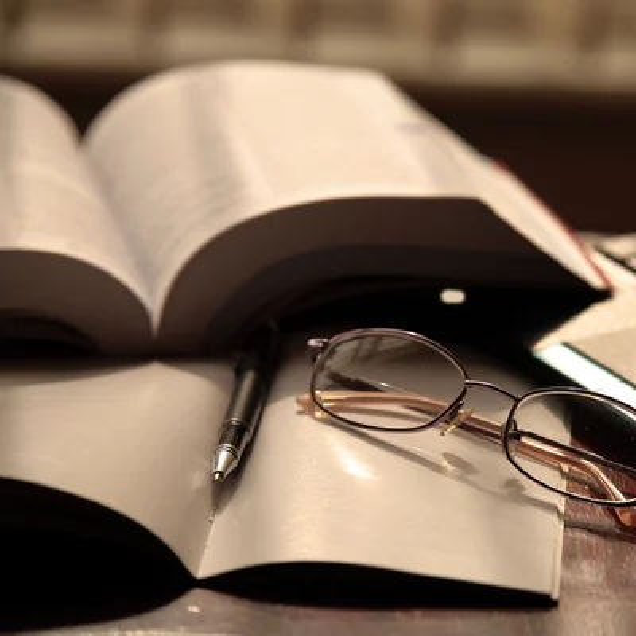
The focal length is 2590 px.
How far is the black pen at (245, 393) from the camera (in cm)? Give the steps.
Edge pixels: (265, 324), (226, 478)
True size across the view ≈ 5.4 cm
Size in the image = √((265 - 226)² + (478 - 324)²) = 159 px
Depth = focal length · true size / size in the image = 2590 · 5.4 / 159 = 88.0 cm
